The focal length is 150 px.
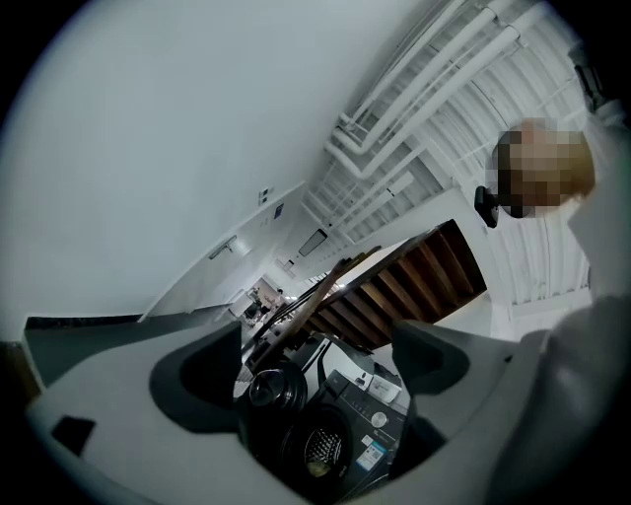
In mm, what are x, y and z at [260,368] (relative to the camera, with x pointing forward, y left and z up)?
(1649, 779, -1609)

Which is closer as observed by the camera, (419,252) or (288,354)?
(419,252)

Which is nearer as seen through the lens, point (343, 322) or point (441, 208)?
point (441, 208)

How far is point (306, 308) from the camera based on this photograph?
2.181 m

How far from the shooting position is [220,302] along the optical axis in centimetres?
297.8

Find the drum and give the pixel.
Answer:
(317, 445)

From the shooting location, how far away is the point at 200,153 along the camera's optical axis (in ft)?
1.479

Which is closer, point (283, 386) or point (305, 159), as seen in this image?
point (283, 386)

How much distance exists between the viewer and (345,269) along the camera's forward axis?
7.501 feet

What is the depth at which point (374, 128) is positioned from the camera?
3.102 ft

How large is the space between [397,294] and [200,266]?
86.31 inches

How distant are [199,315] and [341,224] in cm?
263.1

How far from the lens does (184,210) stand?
1.973 ft

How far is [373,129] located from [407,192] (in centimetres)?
81.3

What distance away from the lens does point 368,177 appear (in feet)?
4.215

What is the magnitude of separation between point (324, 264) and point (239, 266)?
6.589 ft

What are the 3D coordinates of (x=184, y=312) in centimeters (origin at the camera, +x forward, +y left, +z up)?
(148.6, 174.7, -80.5)

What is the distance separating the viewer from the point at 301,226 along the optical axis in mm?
3292
